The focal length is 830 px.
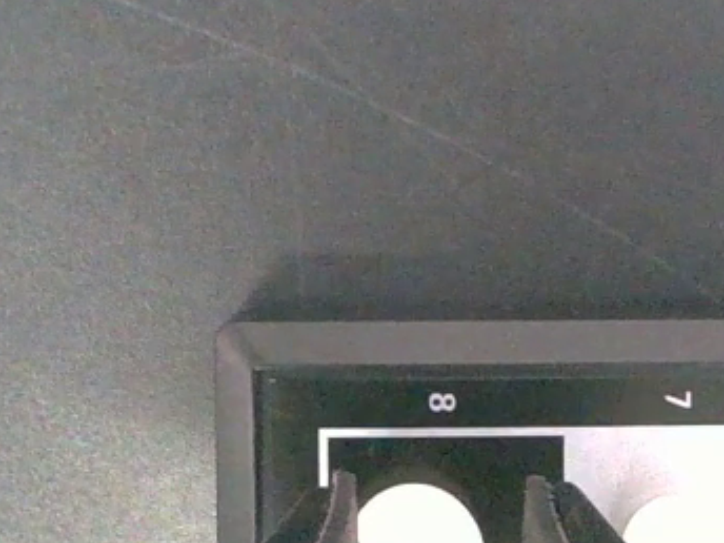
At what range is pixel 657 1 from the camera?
4.72 inches

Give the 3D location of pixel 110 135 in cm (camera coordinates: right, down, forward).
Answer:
(-3.8, -2.1, 12.6)

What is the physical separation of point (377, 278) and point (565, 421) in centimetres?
3.5

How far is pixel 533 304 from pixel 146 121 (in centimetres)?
6.5

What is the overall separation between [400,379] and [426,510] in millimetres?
17

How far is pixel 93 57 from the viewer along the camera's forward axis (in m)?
0.125

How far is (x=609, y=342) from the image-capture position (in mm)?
109

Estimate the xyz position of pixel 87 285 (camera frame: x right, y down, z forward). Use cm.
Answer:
(-4.1, 0.2, 12.8)

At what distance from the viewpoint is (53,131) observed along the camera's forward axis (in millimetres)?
126

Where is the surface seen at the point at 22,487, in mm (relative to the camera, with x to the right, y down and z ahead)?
(-52, 33, 130)

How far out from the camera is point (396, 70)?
12.3cm

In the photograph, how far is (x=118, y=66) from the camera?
0.411ft

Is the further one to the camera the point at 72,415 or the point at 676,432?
the point at 72,415

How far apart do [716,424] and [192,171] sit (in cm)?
8.3

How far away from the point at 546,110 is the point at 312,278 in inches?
1.71

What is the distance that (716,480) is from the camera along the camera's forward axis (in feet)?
0.356

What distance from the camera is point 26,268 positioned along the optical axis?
128 mm

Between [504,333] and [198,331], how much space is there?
1.84 inches

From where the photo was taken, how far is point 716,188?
0.398 feet

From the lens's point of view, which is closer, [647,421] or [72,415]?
[647,421]
